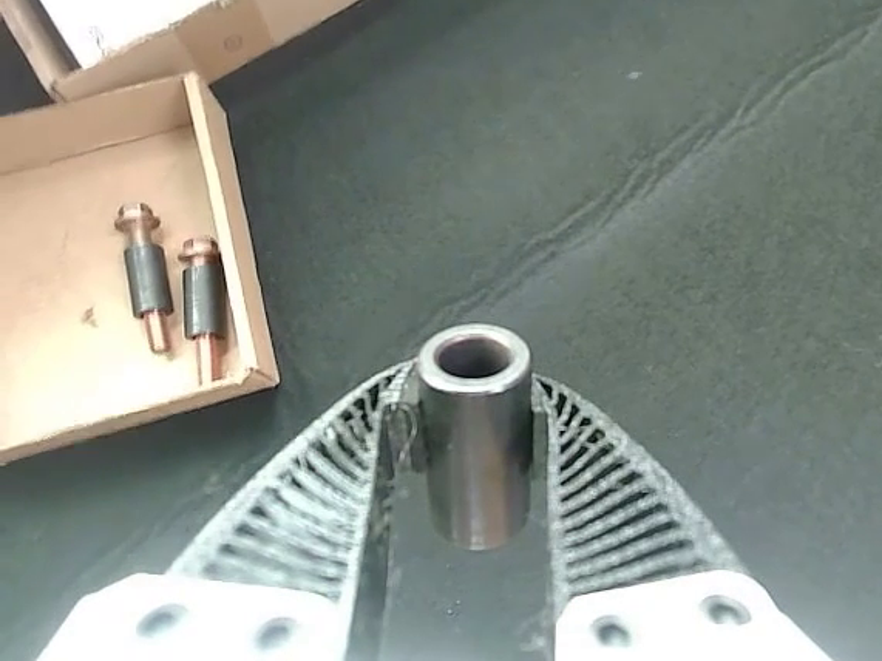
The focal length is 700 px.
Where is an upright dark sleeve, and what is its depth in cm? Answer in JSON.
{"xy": [478, 461], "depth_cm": 11.9}
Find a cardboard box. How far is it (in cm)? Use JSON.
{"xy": [61, 368], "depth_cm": 33.4}
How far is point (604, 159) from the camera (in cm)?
37.1
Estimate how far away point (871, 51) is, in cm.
38.7
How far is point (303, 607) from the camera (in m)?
0.075
